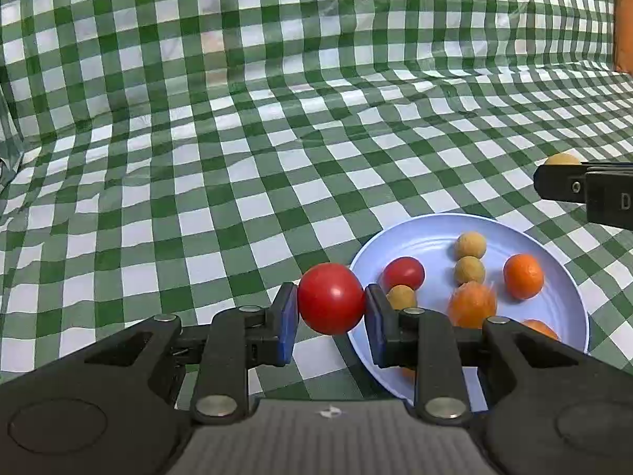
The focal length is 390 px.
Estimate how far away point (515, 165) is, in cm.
46.0
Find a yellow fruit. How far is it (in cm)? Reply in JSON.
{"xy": [470, 268], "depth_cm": 30.3}
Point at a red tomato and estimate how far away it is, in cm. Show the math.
Pixel: (331, 294)
Endpoints: (331, 263), (331, 334)
Span in pixels = 334 - 263 = 71 px
True span: about 2.8 cm
Distance from the camera = focal length * true span / span in pixels = 390 * 2.8 / 71 = 15.4 cm
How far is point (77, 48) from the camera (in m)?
0.43
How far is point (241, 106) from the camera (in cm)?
53.2
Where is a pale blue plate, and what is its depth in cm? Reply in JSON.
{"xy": [426, 237], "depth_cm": 34.5}
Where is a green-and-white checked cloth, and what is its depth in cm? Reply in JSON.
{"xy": [240, 62], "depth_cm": 55.1}
